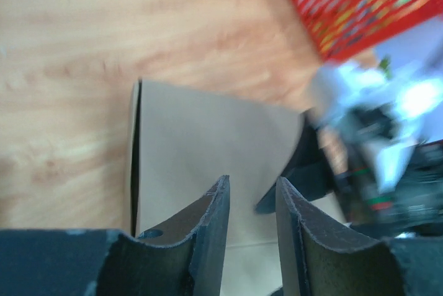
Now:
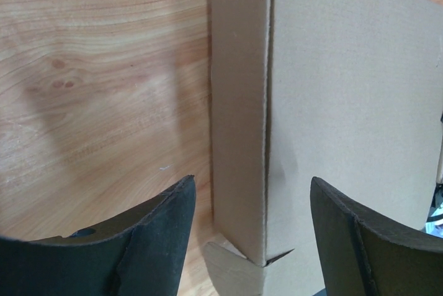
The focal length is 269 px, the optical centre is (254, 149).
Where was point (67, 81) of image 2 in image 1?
[55, 172]
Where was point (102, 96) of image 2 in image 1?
[72, 178]
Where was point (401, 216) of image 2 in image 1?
hidden
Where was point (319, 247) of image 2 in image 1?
on the gripper
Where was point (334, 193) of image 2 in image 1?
on the gripper
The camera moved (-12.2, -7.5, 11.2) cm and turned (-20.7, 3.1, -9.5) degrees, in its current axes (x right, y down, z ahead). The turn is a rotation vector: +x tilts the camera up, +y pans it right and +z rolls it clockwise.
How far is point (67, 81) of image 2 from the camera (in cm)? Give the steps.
In image 1: (55, 172)
Lens distortion: small
Corrected for the turn = (55, 172) rotated by (20.7, -3.1, 9.5) degrees = (26, 33)
Parallax in y = 33 - 81 = -48 px
Pixels from centre = 33 - 149 = -116 px
Depth = (focal length * move down - pixels from centre * move ahead) / parallax = (269 * (-7.5) - (-116) * 11.2) / (-48) = (-2017.5 - (-1299.2)) / (-48) = -718.3 / (-48) = 15.0 cm
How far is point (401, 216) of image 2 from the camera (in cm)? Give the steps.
In image 1: hidden, so can't triangulate
Depth ~ 27.7 cm
